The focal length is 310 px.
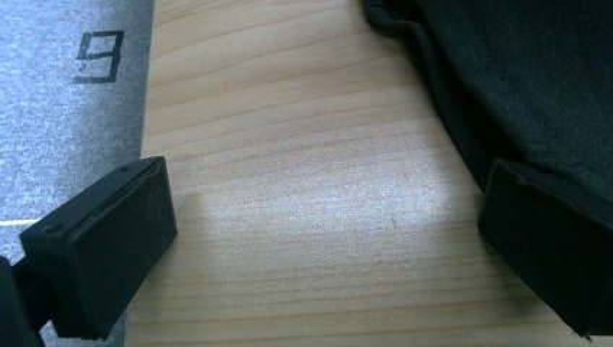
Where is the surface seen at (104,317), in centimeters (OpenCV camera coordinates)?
(-3.9, 2.8, 6.0)

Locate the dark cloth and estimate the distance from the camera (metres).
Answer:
(534, 80), 0.100 metres

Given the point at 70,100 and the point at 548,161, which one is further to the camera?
the point at 70,100

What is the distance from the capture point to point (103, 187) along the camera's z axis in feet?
0.222

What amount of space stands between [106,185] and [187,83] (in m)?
0.062

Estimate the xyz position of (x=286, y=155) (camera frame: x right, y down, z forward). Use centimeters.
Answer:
(-0.7, -0.6, 10.8)

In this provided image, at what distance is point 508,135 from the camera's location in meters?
0.084

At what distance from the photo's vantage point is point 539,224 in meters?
0.067

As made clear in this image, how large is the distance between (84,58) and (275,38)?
1040mm

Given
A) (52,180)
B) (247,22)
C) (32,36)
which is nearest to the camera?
(247,22)

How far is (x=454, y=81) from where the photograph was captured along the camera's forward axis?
11.2cm

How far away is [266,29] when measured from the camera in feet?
0.424

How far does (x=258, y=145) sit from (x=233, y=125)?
0.040ft

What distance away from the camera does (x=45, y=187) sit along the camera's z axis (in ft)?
2.470

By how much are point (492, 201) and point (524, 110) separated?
28 millimetres

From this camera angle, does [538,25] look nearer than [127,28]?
Yes

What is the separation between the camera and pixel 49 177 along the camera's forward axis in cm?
76.2

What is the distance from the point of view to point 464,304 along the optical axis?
9.0 cm
